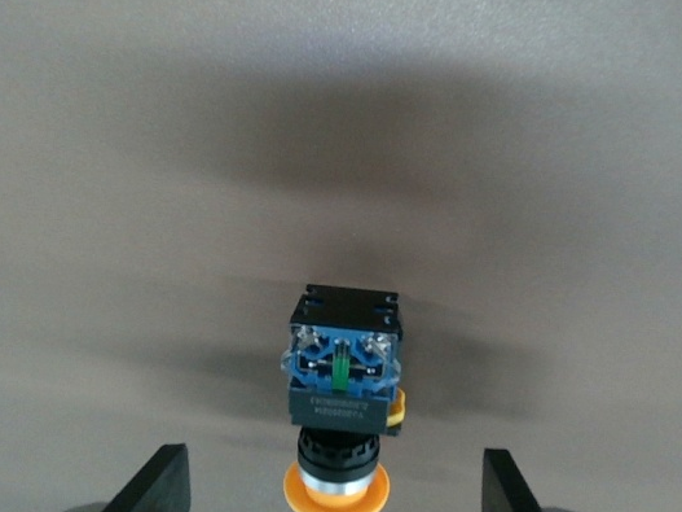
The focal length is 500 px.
Operator: closest to cam between point (545, 498) and point (520, 275)? Tell me briefly.
Robot: Point (520, 275).
Operator: closest to cam between point (56, 458) and the yellow button near (341, 403)? Tell me briefly.
Robot: The yellow button near (341, 403).
Operator: Could you work out the distance between point (460, 392) and the yellow button near (341, 403)? Use millimetres. Tell me briefly.
Robot: They're about 52 millimetres apart.
Operator: What is the depth value of point (572, 287)? Use millimetres. Tell me briefly.
Robot: It's roughly 164 millimetres from the lens.
